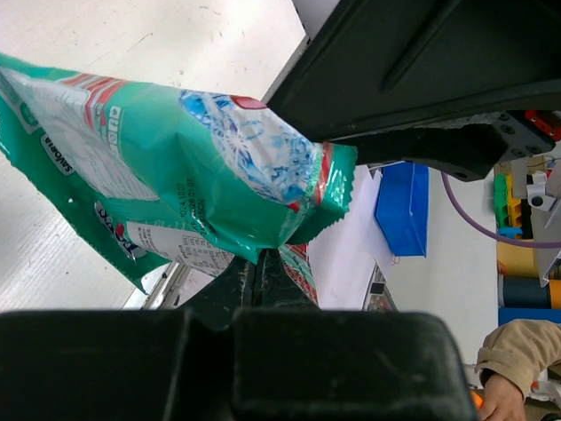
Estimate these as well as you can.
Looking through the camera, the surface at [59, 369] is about 31 millimeters away.
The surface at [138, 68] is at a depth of 346 millimeters.
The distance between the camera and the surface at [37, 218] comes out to 263 millimeters.
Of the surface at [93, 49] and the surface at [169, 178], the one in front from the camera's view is the surface at [169, 178].
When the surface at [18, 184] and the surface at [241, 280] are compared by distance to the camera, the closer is the surface at [241, 280].
